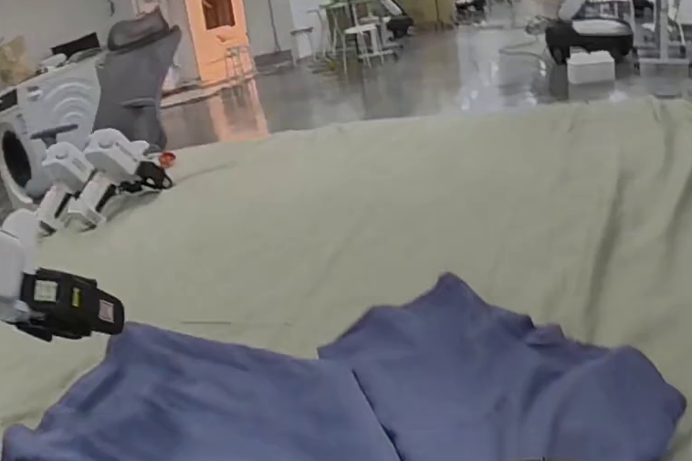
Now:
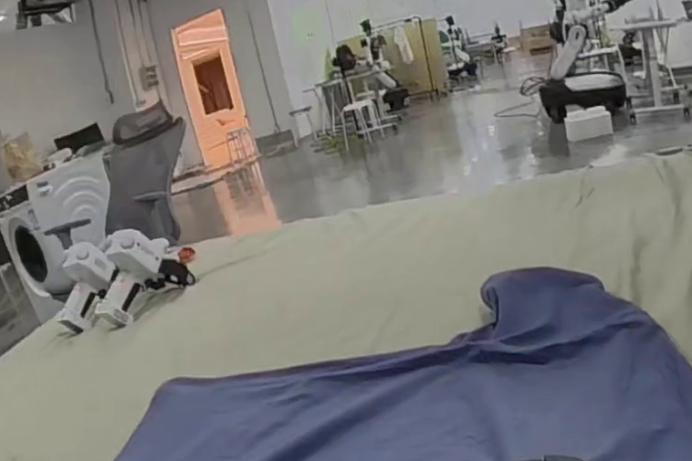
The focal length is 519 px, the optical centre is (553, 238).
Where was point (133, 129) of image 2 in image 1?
[128, 35]
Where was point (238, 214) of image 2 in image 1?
[229, 129]
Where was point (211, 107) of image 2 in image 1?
[212, 22]
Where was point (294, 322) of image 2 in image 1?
[264, 227]
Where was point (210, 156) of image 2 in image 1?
[207, 71]
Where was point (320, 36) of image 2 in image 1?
out of view
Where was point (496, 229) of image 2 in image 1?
[481, 152]
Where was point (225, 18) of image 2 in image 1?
out of view
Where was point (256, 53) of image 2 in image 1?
out of view
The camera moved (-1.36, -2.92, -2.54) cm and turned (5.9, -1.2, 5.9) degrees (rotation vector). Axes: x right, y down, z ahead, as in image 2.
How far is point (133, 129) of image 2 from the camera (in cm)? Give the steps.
In image 1: (128, 35)
Lens distortion: too large to triangulate
Estimated depth: about 189.1 cm
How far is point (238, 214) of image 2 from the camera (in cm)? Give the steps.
In image 1: (229, 129)
Lens distortion: too large to triangulate
Estimated depth: about 383.9 cm
